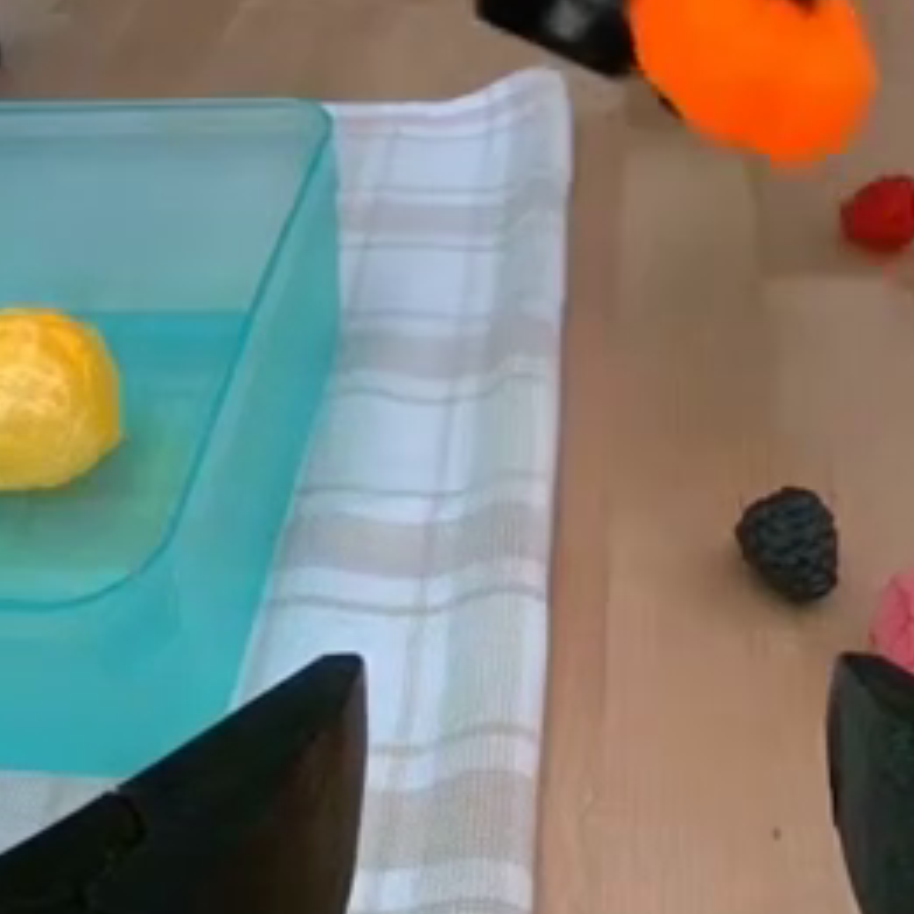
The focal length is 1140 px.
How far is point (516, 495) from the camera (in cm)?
28.8
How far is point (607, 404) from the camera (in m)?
0.326
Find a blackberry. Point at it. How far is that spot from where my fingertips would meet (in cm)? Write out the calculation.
Where the fingertips would meet: pixel (606, 715), depth: about 11.0 cm
Blackberry: pixel (789, 537), depth: about 26.3 cm
Forward = object depth - fingertip depth = 26.3 - 11.0 = 15.3 cm
Right of the fingertips: about 5.7 cm
Down from the fingertips: about -1.4 cm
Distance = sqrt(forward^2 + right^2 + down^2) = sqrt(15.3^2 + 5.7^2 + (-1.4)^2) = 16.4 cm
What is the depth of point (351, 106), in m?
0.449
